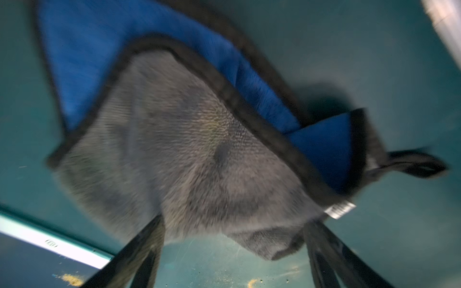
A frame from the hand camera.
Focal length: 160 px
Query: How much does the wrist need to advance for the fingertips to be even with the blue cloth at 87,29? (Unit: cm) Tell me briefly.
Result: I'd say 5.5 centimeters.
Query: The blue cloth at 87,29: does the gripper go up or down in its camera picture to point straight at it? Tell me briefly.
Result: Should be up.
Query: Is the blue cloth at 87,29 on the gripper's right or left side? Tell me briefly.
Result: Left!
